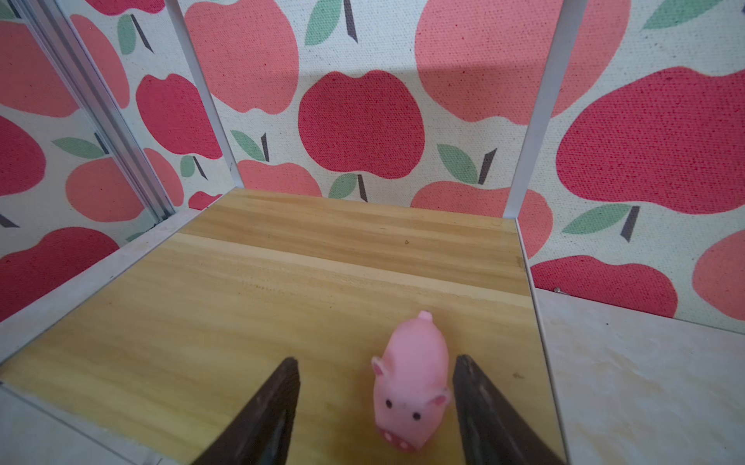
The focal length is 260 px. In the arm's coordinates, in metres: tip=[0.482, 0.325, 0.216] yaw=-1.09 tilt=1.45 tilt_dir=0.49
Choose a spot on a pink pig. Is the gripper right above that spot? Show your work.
Pink pig: at (411, 383)
Going straight down, the gripper lands at: (377, 392)
Gap right in the image ≈ 0.014 m
Gap up in the image ≈ 0.001 m
Image right, in the arm's axes = (cos(yaw), sin(yaw)) = (cos(-1.09), sin(-1.09)) = (0.462, -0.887)
Image up, in the arm's axes = (-sin(yaw), cos(yaw)) = (0.887, 0.462)
Move = gap right × image right + gap up × image up = 0.014 × (0.462, -0.887) + 0.001 × (0.887, 0.462) = (0.007, -0.012) m
New position = tip + move = (0.482, 0.325) + (0.007, -0.012) = (0.489, 0.313) m
Distance to move = √(0.007² + (-0.012)²) = 0.014 m
Lined up (within 0.02 m)? 0.014 < 0.02, so yes
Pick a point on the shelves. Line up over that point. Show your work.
Shelves: at (282, 301)
Going straight down, the gripper lands at: (377, 392)
Gap right in the image ≈ -0.063 m
Gap up in the image ≈ 0.065 m
Image right, in the arm's axes = (cos(yaw), sin(yaw)) = (cos(-1.09), sin(-1.09)) = (0.462, -0.887)
Image up, in the arm's axes = (-sin(yaw), cos(yaw)) = (0.887, 0.462)
Move = gap right × image right + gap up × image up = -0.063 × (0.462, -0.887) + 0.065 × (0.887, 0.462) = (0.029, 0.086) m
New position = tip + move = (0.482, 0.325) + (0.029, 0.086) = (0.511, 0.411) m
Distance to move = √(0.029² + 0.086²) = 0.091 m
Lined up to begin with (within 0.02 m)? 0.091 ≥ 0.02, so no
